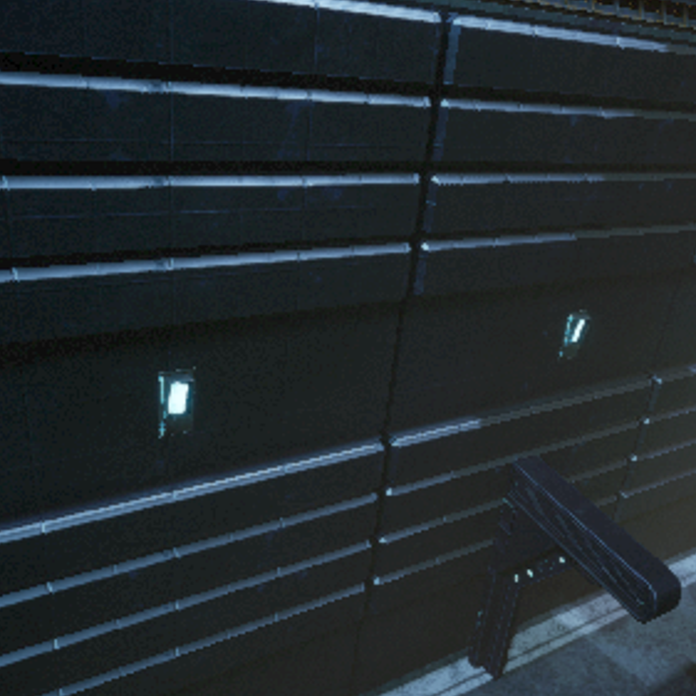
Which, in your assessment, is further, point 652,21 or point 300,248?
point 652,21

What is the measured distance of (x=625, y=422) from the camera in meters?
15.0

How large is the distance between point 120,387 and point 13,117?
10.5 feet

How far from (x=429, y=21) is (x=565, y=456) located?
8347 millimetres

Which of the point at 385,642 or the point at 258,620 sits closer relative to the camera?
the point at 258,620

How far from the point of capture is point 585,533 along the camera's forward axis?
1208cm

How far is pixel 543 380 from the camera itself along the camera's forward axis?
13345 millimetres

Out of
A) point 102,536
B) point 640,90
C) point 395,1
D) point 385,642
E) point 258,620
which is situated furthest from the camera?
point 385,642

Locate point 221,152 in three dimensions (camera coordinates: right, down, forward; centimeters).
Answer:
(-124, -206, 886)

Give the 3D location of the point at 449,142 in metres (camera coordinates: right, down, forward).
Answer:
(1.35, -2.59, 10.06)

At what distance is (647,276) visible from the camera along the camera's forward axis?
44.0 ft

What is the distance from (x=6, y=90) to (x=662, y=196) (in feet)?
30.5

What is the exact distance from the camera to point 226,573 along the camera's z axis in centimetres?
1166

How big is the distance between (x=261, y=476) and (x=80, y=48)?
225 inches

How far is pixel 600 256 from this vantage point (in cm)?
1229

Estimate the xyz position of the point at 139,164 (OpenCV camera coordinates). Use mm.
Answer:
(-2002, -1840, 8628)

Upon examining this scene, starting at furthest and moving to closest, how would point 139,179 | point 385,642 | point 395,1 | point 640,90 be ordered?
1. point 385,642
2. point 640,90
3. point 395,1
4. point 139,179

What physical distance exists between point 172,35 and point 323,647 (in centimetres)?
999

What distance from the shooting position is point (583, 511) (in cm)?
1240

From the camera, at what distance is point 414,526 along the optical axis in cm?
1327

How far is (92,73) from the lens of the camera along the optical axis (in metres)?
8.21

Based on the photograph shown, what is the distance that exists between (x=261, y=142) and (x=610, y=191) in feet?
18.5
